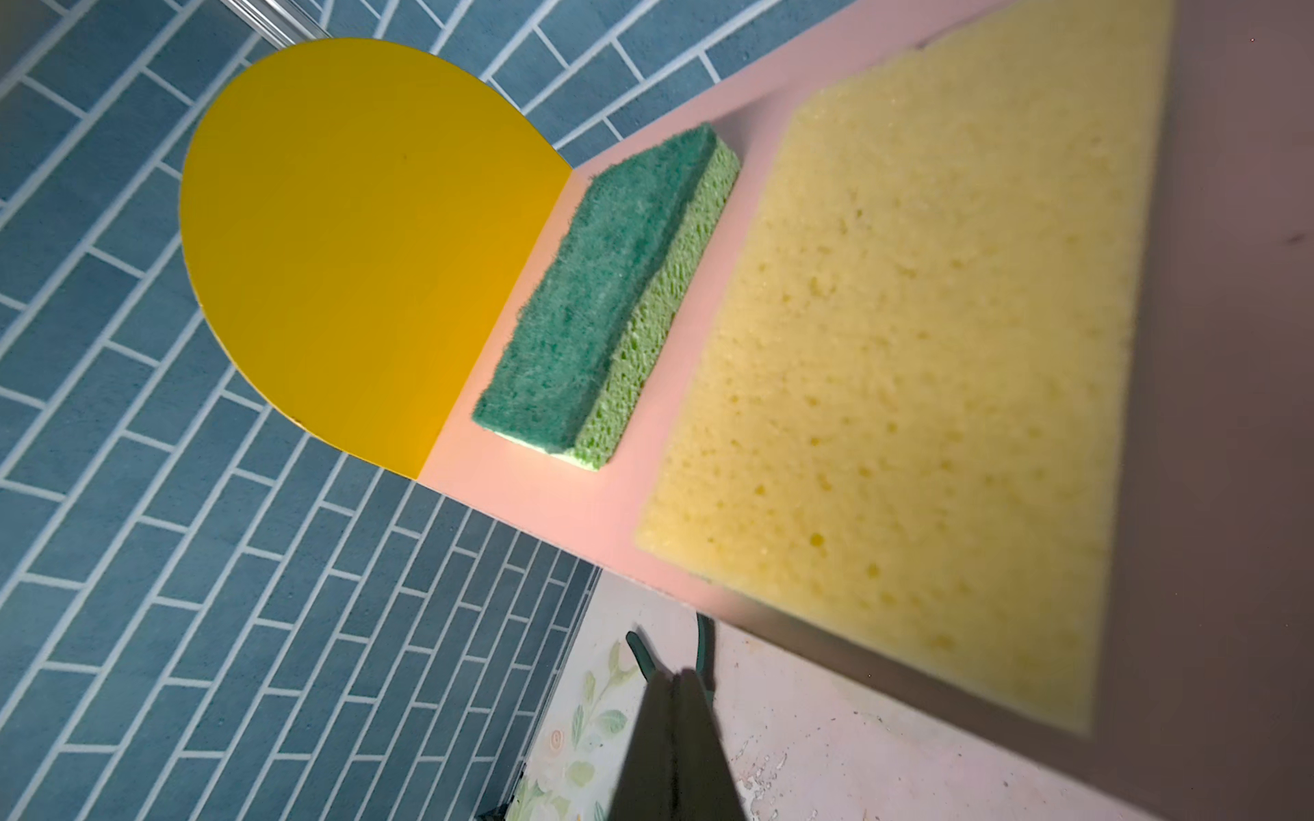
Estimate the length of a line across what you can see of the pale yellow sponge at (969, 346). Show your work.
Actual size ≈ 7.1 cm
Opposite edges: (719, 317), (1128, 366)
Size in the image = √((1128 - 719)² + (366 - 317)²) = 412 px
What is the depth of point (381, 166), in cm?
22.2
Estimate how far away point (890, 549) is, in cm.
6.6
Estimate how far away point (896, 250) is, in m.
0.088
